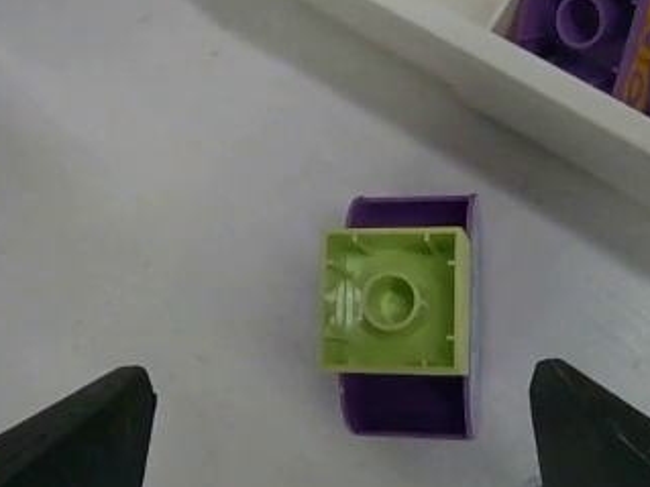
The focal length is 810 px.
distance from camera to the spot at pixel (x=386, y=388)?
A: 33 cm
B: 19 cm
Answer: B
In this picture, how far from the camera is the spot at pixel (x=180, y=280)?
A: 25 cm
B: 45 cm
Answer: A
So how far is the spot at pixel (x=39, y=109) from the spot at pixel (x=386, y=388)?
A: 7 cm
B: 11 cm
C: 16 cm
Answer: C
